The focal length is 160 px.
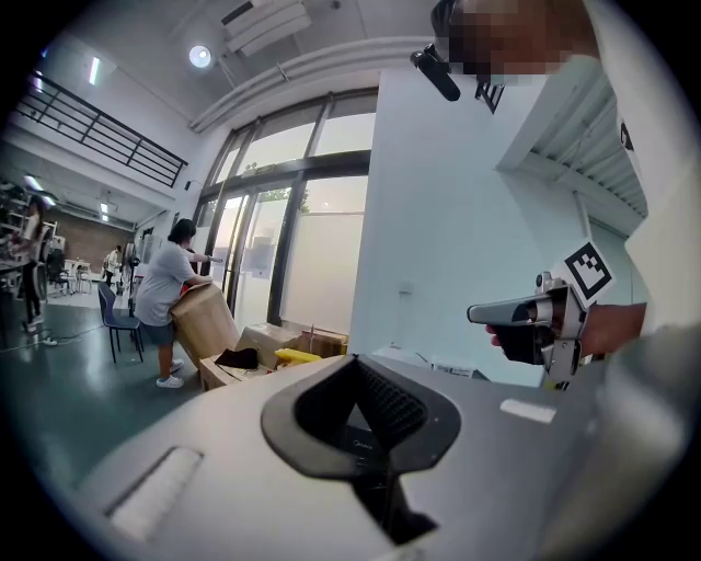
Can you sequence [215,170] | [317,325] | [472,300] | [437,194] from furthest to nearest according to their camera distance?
[215,170], [317,325], [437,194], [472,300]

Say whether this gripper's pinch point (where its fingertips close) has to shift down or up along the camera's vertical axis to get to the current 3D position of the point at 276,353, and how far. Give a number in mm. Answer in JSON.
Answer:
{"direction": "down", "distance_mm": 449}

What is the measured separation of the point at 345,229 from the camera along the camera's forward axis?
165.4 cm

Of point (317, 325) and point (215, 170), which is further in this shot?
point (215, 170)

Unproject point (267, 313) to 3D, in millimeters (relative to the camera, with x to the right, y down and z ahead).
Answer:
(-955, 405, 1701)

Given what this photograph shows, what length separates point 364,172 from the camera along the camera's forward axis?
1.699 meters

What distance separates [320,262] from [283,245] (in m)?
0.495

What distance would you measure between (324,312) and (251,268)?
1.113 meters

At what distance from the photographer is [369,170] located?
4.286 feet

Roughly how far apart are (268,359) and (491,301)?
5.607 feet

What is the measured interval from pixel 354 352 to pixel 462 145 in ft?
6.792

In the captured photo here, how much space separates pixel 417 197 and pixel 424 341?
43.00 inches

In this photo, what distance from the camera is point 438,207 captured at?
115.0cm

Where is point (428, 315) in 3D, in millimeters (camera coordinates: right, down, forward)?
(528, 264, 1093)

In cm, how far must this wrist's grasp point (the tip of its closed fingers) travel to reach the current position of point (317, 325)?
161.9

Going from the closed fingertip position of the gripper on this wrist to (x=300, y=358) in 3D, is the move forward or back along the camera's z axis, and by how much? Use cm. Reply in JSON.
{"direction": "forward", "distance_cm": 82.8}

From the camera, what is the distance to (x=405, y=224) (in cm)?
119.4

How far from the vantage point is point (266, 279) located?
1793 mm

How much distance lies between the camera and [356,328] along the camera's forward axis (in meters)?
1.167

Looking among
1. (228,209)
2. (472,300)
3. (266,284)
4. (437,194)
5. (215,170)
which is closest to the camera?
(472,300)

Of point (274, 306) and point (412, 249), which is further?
point (274, 306)

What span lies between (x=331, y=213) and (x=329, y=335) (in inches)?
51.11

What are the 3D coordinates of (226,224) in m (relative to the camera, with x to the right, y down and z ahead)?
(-1.955, -0.822, 2.110)

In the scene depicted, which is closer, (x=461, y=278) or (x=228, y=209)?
(x=461, y=278)

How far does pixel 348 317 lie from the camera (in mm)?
1546

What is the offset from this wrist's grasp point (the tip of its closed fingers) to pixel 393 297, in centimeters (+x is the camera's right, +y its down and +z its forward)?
(27.8, 8.9, 105.0)

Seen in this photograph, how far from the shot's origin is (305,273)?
5.593 ft
